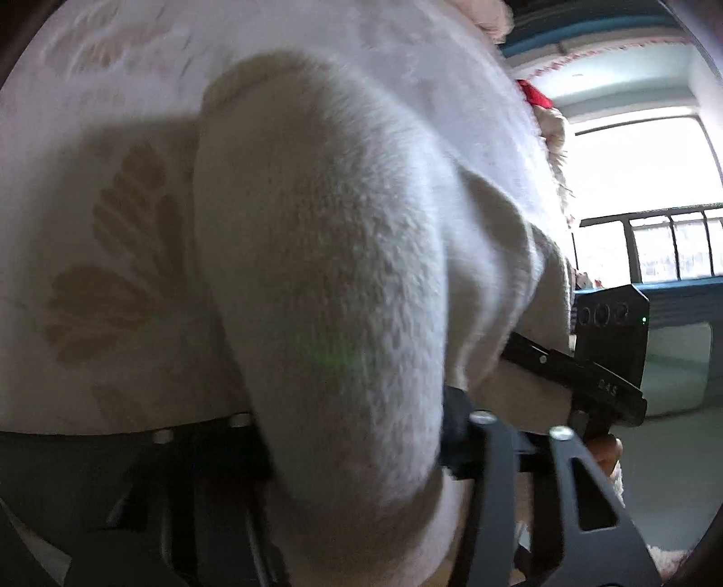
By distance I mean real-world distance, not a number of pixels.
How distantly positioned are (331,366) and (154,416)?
92 mm

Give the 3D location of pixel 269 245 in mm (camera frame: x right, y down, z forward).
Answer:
(-24, -13, 68)

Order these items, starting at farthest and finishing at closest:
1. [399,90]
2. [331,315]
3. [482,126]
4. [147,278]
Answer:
[482,126] → [399,90] → [147,278] → [331,315]

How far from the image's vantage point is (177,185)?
0.311 ft

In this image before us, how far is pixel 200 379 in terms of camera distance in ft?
0.337

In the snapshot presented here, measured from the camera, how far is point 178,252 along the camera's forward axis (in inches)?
3.80

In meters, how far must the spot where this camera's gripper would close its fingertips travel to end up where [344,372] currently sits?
0.067

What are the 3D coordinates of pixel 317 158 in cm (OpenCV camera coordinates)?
(-1.2, -3.7, 6.8)

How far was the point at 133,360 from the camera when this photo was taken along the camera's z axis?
83 mm

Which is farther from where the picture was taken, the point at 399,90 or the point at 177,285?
the point at 399,90

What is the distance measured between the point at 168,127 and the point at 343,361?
13.4 cm

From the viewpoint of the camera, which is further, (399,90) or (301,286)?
(399,90)

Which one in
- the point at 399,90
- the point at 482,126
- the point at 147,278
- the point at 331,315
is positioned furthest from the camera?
the point at 482,126

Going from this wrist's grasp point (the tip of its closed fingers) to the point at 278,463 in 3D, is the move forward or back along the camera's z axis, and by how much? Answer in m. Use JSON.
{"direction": "back", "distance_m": 0.060}

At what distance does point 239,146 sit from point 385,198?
4.9 centimetres

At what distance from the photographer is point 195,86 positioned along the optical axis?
99 millimetres

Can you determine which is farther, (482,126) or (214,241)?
(482,126)

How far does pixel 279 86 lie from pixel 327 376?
0.089 metres

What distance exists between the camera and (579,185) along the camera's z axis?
1547mm

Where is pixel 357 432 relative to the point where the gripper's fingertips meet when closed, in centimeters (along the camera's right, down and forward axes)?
(-0.1, -0.1, -6.6)

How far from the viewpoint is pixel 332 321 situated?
0.066m

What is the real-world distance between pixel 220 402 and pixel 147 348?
0.041m

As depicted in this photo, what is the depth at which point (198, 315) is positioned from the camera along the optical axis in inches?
4.04

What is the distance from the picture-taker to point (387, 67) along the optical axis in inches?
8.53

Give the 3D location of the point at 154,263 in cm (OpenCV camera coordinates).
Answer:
(-8.5, -1.4, 8.9)

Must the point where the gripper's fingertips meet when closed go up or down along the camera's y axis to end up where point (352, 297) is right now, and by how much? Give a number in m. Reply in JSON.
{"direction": "up", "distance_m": 0.035}

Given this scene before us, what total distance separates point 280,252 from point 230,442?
0.058 m
